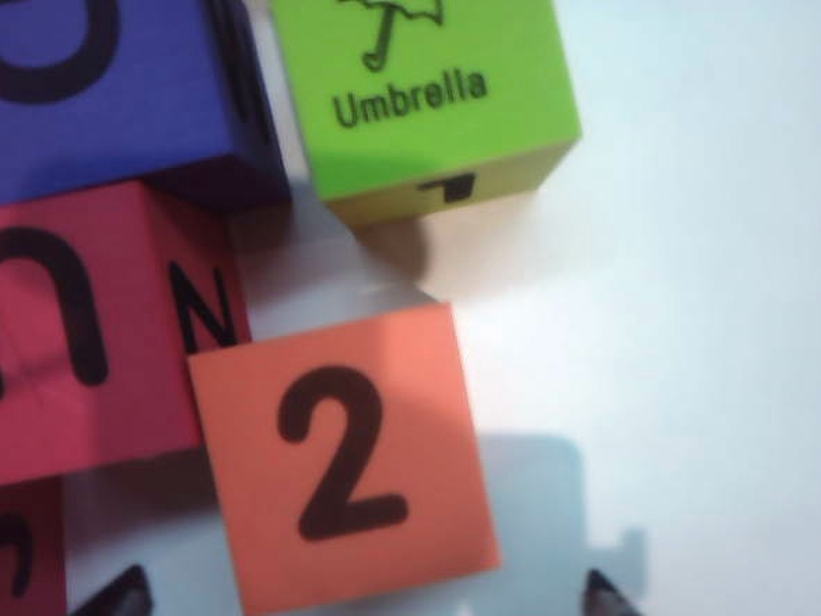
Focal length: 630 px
(1) If a laser pointer held at the purple cube located at [98, 91] put its dot on the lime-green cube located at [427, 105], in which direction across the image was it shining, left or right?
(1) left (2) right
Solution: (2) right
(2) In a horizontally mirrored copy of this shot, the purple cube located at [98, 91] sits on which side of the orange cube located at [344, 459], left or right?
(1) right (2) left
Solution: (1) right
